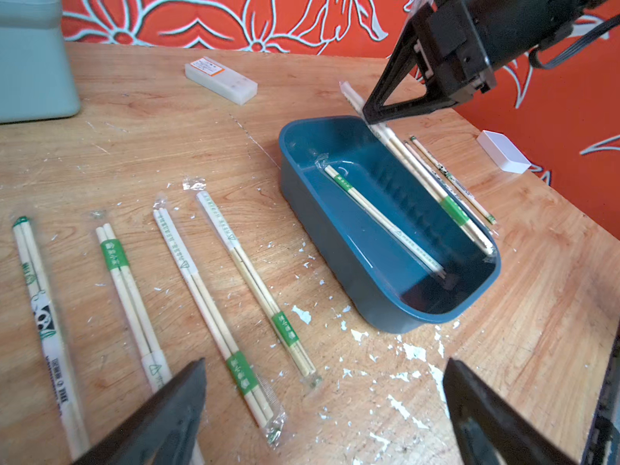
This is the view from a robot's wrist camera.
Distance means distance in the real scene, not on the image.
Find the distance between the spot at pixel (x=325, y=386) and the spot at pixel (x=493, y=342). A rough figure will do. About 19 centimeters apart.
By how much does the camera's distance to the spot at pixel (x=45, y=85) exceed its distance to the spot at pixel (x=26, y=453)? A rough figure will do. The spot at pixel (x=45, y=85) is farther by 10 centimeters.
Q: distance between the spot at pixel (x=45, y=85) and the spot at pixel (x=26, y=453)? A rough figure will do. About 28 centimeters.
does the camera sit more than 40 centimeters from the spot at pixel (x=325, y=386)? Nope.
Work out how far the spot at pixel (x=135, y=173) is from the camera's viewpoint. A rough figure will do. Estimated at 28 centimeters.
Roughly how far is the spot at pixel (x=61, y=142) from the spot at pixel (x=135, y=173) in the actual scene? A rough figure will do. ~8 centimeters
